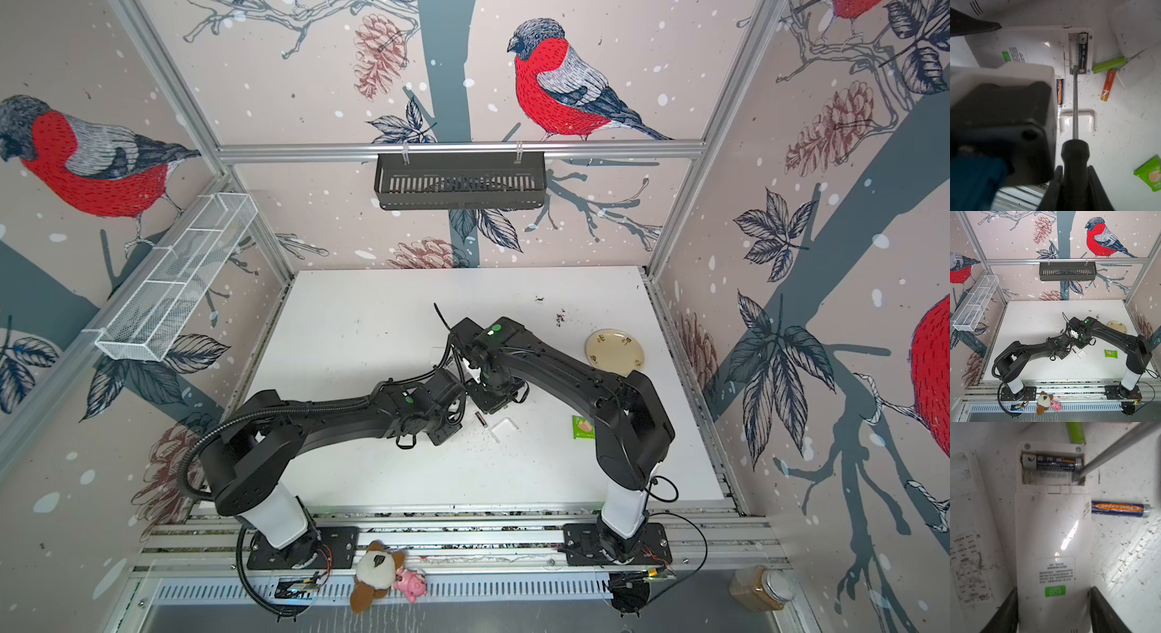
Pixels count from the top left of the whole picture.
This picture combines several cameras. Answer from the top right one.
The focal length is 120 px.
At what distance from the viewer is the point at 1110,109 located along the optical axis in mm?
177

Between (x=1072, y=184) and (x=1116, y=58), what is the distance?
146 millimetres

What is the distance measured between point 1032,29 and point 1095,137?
175 mm

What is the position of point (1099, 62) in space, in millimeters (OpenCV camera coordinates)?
(60, -55, 151)

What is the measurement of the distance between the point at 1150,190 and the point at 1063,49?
1.113 ft

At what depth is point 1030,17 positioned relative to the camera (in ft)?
0.46

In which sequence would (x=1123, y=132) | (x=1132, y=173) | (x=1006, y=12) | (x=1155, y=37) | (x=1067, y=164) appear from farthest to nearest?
1. (x=1132, y=173)
2. (x=1123, y=132)
3. (x=1006, y=12)
4. (x=1155, y=37)
5. (x=1067, y=164)

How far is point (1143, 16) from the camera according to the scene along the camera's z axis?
0.366 ft

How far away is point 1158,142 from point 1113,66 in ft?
0.55

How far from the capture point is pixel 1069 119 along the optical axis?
192 mm

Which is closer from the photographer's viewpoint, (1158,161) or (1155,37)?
(1155,37)

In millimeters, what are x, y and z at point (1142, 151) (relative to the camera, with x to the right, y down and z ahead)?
(165, 81, 201)

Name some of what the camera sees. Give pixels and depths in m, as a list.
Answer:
- lime green battery (1108,64): 0.143 m
- orange-red battery (1107,85): 0.153 m
- screwdriver (1075,102): 0.117 m
- white cover (1085,123): 0.191 m

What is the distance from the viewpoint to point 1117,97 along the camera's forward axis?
167 millimetres

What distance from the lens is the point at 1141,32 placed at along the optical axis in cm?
11.7

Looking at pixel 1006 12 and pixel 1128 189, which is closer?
pixel 1006 12

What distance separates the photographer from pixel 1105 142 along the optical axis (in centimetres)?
20.3

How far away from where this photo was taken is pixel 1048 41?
0.13m
